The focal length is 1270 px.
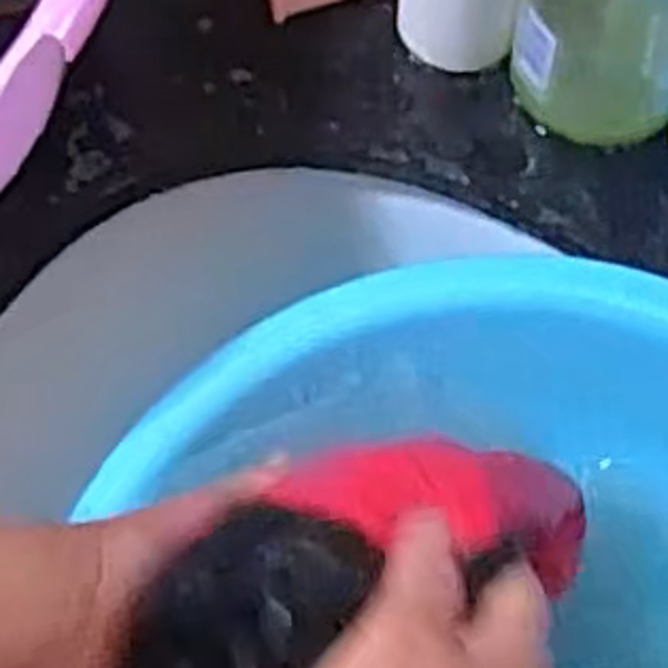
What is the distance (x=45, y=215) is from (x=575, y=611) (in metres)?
0.27

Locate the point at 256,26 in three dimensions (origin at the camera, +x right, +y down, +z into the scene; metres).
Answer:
(-0.032, -0.128, 0.540)

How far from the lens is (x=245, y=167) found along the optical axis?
518 mm

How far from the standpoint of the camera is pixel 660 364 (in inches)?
19.34

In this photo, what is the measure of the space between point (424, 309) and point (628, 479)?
113 mm

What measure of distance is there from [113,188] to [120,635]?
186mm

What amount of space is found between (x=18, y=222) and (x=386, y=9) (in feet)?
0.58

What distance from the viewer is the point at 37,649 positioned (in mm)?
384

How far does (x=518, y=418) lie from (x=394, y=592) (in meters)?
0.17

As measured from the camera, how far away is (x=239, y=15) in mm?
542

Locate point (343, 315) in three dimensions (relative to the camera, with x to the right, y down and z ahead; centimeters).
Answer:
(0.4, -0.7, 50.3)

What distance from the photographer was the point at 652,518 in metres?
0.52

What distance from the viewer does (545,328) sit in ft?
1.62

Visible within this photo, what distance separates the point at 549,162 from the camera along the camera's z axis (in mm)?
511

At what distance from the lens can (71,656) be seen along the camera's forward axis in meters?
0.39

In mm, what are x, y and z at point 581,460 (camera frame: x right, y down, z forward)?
(103, 53, 523)

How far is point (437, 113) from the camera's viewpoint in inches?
20.37
